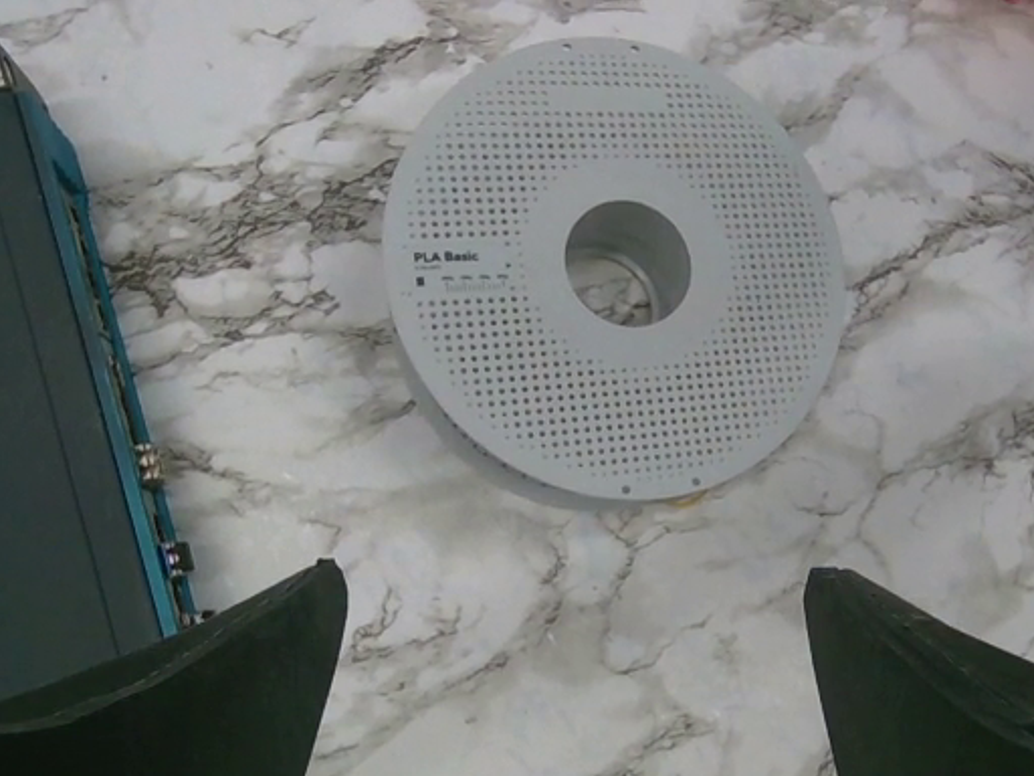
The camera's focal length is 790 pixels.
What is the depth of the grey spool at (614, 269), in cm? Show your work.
Physical size ≈ 19.8 cm
Endpoints: (587, 38), (641, 500)
Size in the image = √((641 − 587)² + (500 − 38)²) = 465 px
Distance from the camera = focal length × physical size / size in the image = 790 × 19.8 / 465 = 33.6 cm
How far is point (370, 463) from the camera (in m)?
0.361
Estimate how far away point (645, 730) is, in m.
0.380
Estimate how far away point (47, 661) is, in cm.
28.6
